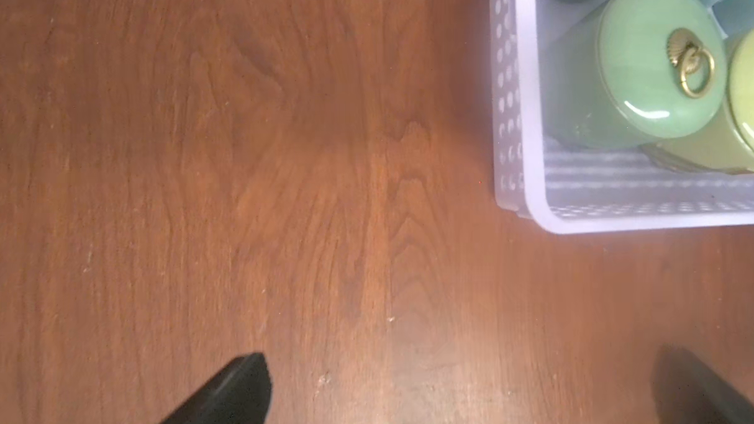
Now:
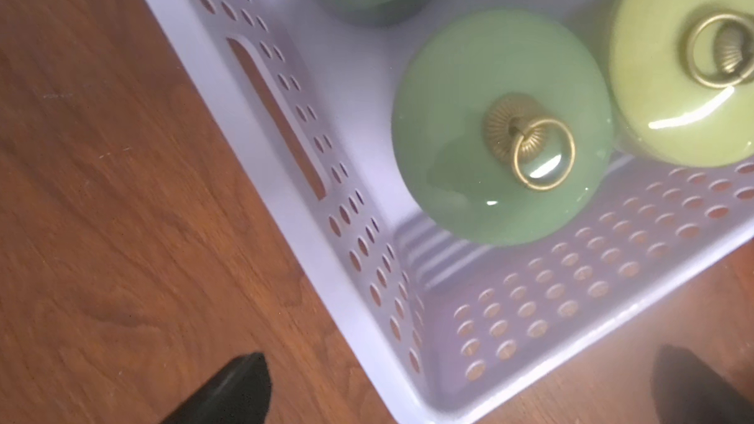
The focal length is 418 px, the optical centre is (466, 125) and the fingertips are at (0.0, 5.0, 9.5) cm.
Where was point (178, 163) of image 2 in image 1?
out of view
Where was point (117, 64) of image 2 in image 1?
out of view
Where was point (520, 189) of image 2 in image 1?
[674, 87]
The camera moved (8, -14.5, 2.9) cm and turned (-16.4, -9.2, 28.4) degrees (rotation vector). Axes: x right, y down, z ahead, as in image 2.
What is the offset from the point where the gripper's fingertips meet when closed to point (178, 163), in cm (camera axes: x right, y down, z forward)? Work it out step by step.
In image 1: out of view, so can't triangulate
Depth by eye ~ 21.8 cm
Right of the camera ~ -15.0 cm
Down from the camera ~ 1.8 cm
Offset = (right, down, depth) - fingertips = (-15.0, 1.8, 21.8) - (0.0, 5.0, 9.5) = (-15.0, -3.2, 12.3) cm
Would the fingertips close on that exact spot? no
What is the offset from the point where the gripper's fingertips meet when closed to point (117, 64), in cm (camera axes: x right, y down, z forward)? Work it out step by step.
In image 1: out of view, so can't triangulate
Depth by eye ~ 21.3 cm
Right of the camera = (x - centre x) * depth / focal length = (117 - 466) * 21.3 / 418 = -17.8 cm
Down from the camera = (y - centre y) * depth / focal length = (64 - 125) * 21.3 / 418 = -3.1 cm
Offset = (right, down, depth) - fingertips = (-17.8, -3.1, 21.3) - (0.0, 5.0, 9.5) = (-17.8, -8.1, 11.8) cm
Would the fingertips close on that exact spot? no
